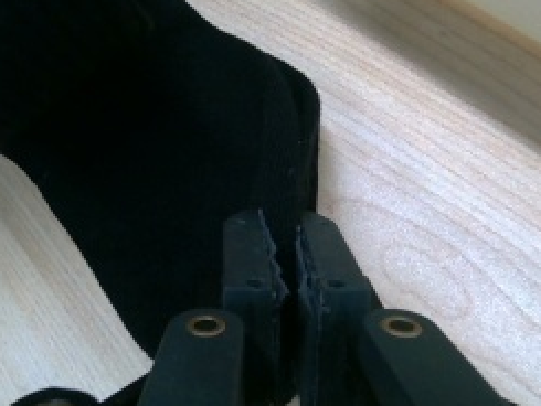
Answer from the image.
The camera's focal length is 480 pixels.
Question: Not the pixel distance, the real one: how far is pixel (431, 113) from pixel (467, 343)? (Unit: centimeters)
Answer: 6.2 centimeters.

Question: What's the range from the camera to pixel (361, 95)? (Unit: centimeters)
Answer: 14.5 centimeters.

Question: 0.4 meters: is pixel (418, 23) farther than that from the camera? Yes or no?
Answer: No.

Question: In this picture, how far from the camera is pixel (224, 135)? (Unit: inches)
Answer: 4.6 inches.

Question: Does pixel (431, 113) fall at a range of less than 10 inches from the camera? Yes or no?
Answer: Yes.

